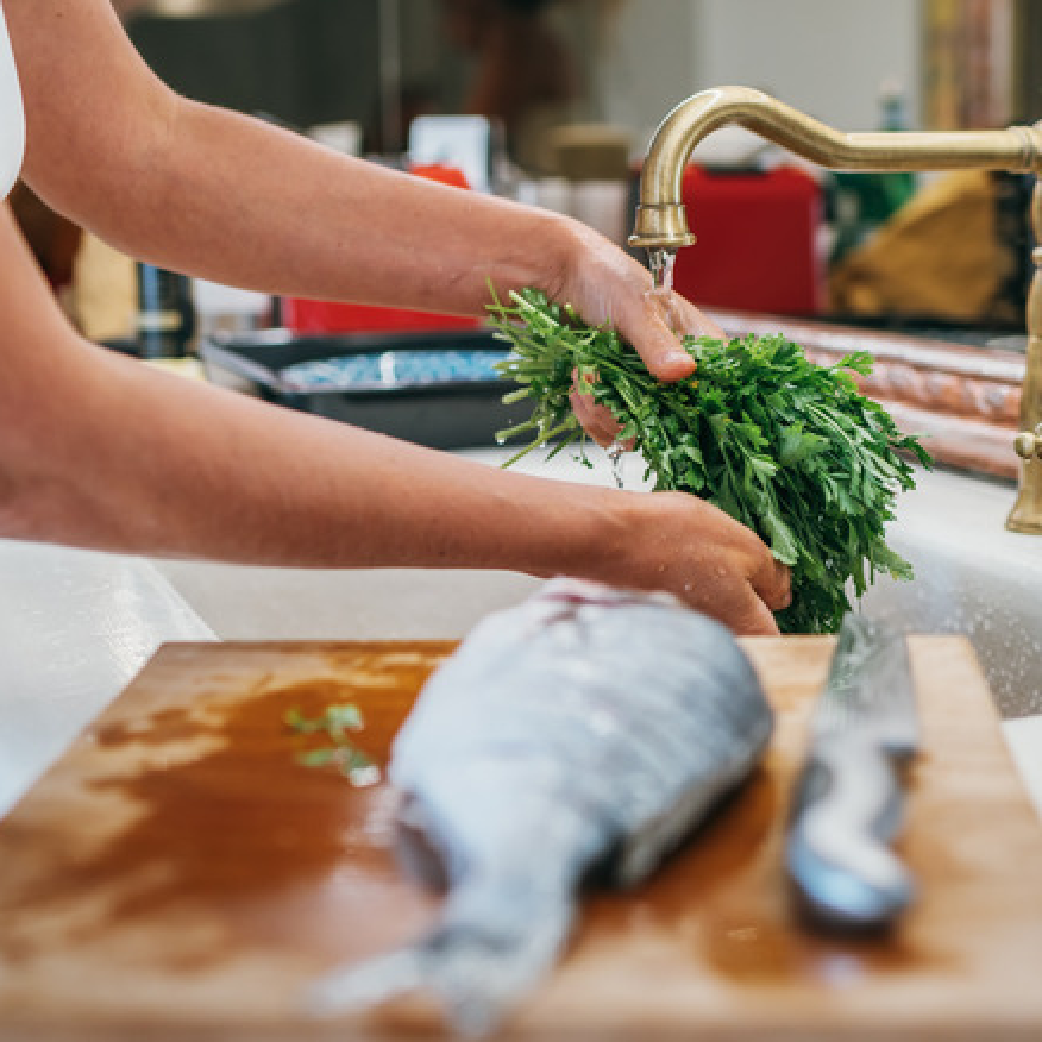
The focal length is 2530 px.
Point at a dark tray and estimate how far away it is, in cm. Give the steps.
Location: (384, 396)
Endpoints: (201, 353), (531, 410)
Span in pixels = √((531 − 201)² + (410 − 353)²) = 335 px
True span ≈ 23.2 cm
Distance from the camera = focal length × true span / span in pixels = 2530 × 23.2 / 335 = 175.2 cm
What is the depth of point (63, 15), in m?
1.297
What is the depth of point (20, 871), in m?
0.931
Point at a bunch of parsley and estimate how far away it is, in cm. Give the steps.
Location: (733, 443)
Endpoints: (491, 310), (909, 572)
Span in pixels = √((909 − 491)² + (572 − 310)²) = 493 px
True span ≈ 23.7 cm
Distance from the camera = focal length × true span / span in pixels = 2530 × 23.7 / 493 = 121.6 cm
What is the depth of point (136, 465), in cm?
101.1
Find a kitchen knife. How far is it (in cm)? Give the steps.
Location: (855, 783)
Endpoints: (840, 928), (871, 622)
Span in pixels = √((871 − 840)² + (928 − 622)²) = 308 px
True span ≈ 11.4 cm
Distance from the camera = focal length × true span / span in pixels = 2530 × 11.4 / 308 = 93.6 cm
